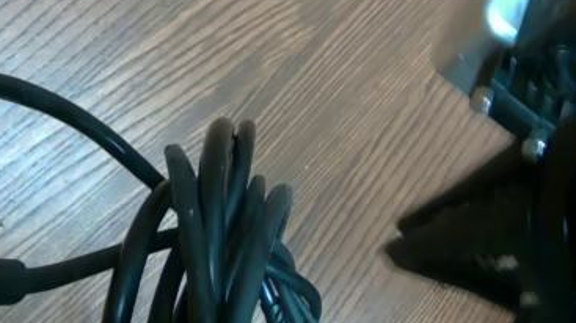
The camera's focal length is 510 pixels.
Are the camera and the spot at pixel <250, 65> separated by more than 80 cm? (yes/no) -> No
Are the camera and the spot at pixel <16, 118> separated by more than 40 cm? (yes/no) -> No
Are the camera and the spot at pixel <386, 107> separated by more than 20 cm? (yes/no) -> Yes
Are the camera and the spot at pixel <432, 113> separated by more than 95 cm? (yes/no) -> No
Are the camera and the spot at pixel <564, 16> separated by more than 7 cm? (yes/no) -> Yes
